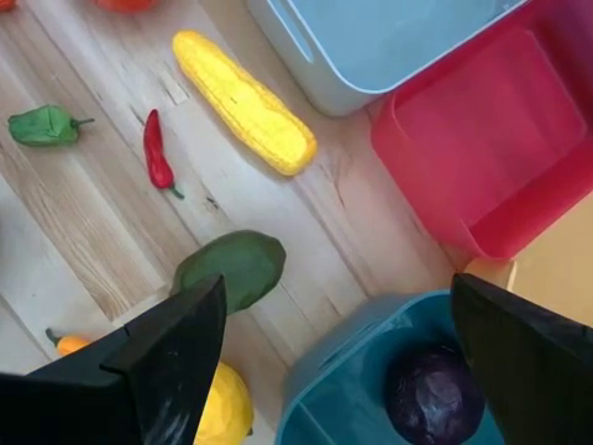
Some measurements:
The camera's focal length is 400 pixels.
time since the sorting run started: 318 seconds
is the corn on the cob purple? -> no, the corn is yellow.
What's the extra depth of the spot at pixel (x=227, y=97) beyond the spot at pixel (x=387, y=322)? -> From the viewpoint, the spot at pixel (x=227, y=97) is farther than the spot at pixel (x=387, y=322) by approximately 0.034 metres.
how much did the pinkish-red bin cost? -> i can't tell its price from the photo.
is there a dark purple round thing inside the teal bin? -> yes, there's a dark purple round thing in it.
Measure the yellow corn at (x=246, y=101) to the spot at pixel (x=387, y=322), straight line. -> The Euclidean distance from the yellow corn at (x=246, y=101) to the spot at pixel (x=387, y=322) measures 0.158 metres.
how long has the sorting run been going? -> it's been going for 318 seconds.
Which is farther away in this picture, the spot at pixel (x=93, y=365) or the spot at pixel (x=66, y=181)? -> Of the spot at pixel (x=93, y=365) and the spot at pixel (x=66, y=181), the one with the larger depth is the spot at pixel (x=66, y=181).
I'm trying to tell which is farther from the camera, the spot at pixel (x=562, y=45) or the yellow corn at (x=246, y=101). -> Looking at the spot at pixel (x=562, y=45) and the yellow corn at (x=246, y=101), the one further back is the spot at pixel (x=562, y=45).
